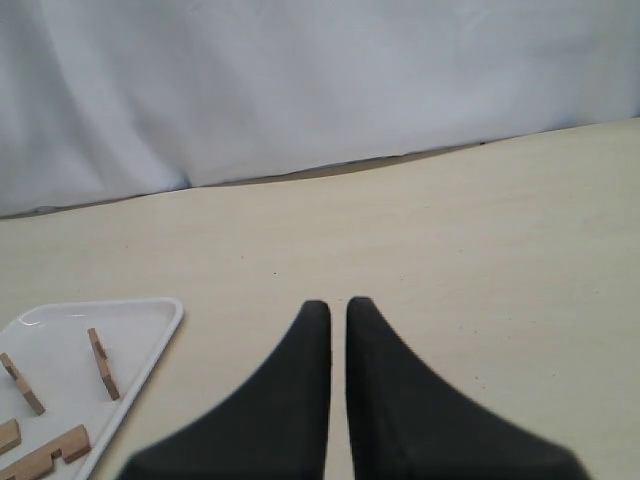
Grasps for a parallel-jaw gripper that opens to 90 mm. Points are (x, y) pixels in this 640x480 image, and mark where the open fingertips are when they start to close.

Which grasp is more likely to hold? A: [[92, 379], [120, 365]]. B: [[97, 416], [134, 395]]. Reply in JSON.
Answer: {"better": "A", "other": "misses"}

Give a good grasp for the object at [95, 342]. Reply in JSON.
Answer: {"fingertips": [[87, 375], [121, 358]]}

